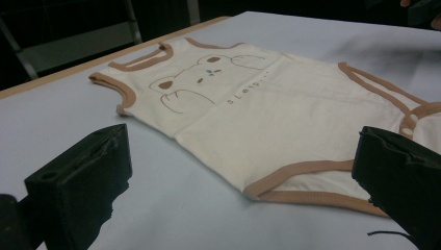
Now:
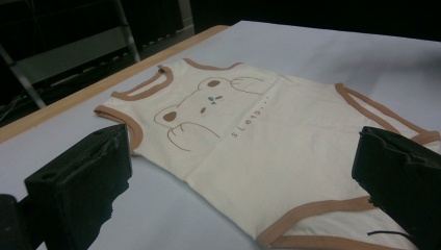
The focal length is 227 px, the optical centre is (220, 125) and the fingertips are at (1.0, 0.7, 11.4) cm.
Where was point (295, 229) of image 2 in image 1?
[288, 185]
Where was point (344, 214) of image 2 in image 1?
[341, 173]
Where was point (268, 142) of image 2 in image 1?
[265, 108]
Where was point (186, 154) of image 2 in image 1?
[178, 116]
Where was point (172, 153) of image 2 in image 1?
[164, 114]
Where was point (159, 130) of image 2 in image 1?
[153, 95]
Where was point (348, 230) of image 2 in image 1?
[345, 188]
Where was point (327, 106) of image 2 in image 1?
[328, 81]
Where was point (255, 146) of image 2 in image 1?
[250, 111]
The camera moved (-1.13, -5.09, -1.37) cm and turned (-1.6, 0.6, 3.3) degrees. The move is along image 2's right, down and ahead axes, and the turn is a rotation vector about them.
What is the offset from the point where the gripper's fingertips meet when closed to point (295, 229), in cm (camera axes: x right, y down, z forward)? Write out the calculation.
Match in image 1: (288, 185)
Lens distortion: small
With the camera's turn undone = (288, 185) rotated by (1.6, -0.6, -3.3) degrees = (288, 174)
Disparity in y = 174 - 229 = -55 px
Pixels from centre = 174 - 125 = 49 px
Depth = (focal length * move down - pixels from centre * move ahead) / disparity = (227 * (-5.09) - 49 * (-1.37)) / (-55) = (-1155.43 - (-67.13)) / (-55) = -1088.3 / (-55) = 19.8 cm
Right of the camera = (x - centre x) * depth / focal length = (295 - 220) * 19.8 / 227 = 6.5 cm
Down from the camera = (y - centre y) * depth / focal length = (229 - 125) * 19.8 / 227 = 9.1 cm
From the fingertips = (right, down, depth) - fingertips = (6.5, 9.1, 19.8) - (1.0, 0.7, 11.4) = (5.5, 8.4, 8.4) cm
Between the fingers? no
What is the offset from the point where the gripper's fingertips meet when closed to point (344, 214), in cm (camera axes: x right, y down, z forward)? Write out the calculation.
Match in image 1: (341, 173)
Lens distortion: small
With the camera's turn undone = (341, 173) rotated by (1.6, -0.6, -3.3) degrees = (340, 159)
Disparity in y = 159 - 214 = -55 px
Pixels from centre = 159 - 125 = 34 px
Depth = (focal length * move down - pixels from centre * move ahead) / disparity = (227 * (-5.09) - 34 * (-1.37)) / (-55) = (-1155.43 - (-46.58)) / (-55) = -1108.85 / (-55) = 20.2 cm
Right of the camera ≈ 11.2 cm
Down from the camera ≈ 8.0 cm
From the fingertips = (right, down, depth) - fingertips = (11.2, 8.0, 20.2) - (1.0, 0.7, 11.4) = (10.2, 7.3, 8.8) cm
Between the fingers? no
